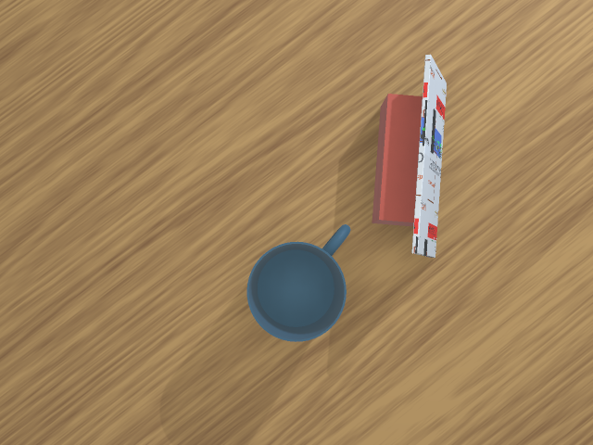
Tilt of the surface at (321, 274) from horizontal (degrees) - 0 degrees
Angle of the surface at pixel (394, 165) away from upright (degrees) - 90 degrees
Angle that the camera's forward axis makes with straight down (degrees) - 4 degrees
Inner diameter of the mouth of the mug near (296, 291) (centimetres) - 8.3 cm
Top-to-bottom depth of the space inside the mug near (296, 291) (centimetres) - 6.8 cm
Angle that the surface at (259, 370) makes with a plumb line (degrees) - 90 degrees
